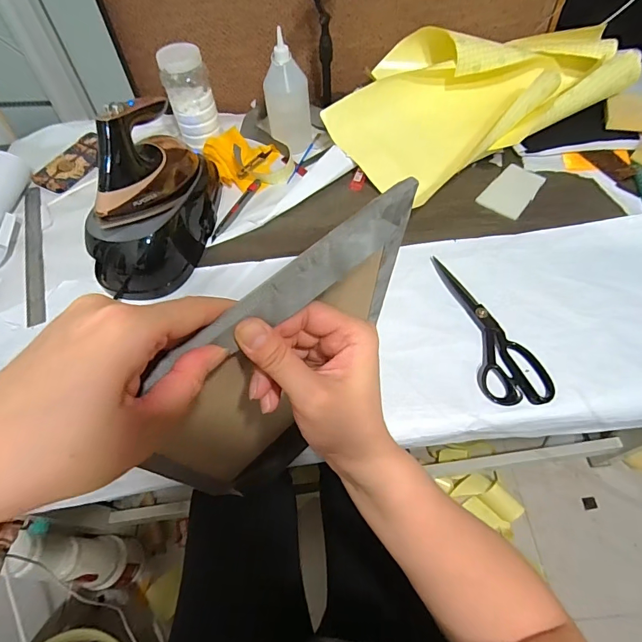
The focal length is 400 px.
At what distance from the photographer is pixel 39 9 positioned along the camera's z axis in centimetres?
69.5

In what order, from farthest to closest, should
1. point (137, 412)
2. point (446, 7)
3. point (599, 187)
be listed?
point (446, 7), point (599, 187), point (137, 412)

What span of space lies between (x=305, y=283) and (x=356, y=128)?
0.571m

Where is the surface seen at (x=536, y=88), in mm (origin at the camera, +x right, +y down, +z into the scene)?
(360, -389, 674)

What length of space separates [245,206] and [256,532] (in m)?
0.503

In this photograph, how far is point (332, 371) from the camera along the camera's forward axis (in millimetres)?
243

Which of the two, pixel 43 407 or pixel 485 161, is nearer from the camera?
pixel 43 407

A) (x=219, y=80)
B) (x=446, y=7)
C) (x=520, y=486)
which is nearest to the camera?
(x=446, y=7)

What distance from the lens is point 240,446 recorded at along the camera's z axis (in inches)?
15.44

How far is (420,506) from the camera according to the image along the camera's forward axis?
0.914 feet

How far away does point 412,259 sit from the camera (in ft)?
2.033

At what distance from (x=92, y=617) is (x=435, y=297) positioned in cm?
109.5

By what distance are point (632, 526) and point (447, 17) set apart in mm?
1294

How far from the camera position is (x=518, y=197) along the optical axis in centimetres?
68.1

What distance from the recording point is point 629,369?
20.26 inches

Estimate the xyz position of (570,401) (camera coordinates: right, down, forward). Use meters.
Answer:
(0.309, 0.100, 0.499)

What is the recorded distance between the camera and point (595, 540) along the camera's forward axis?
104.8 cm

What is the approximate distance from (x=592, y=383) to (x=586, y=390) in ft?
0.040

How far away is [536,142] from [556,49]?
0.624 feet

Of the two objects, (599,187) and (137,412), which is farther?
(599,187)

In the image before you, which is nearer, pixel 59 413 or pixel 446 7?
pixel 59 413

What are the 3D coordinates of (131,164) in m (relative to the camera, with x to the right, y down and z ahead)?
(-0.258, -0.213, 0.550)

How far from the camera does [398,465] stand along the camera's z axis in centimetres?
26.4
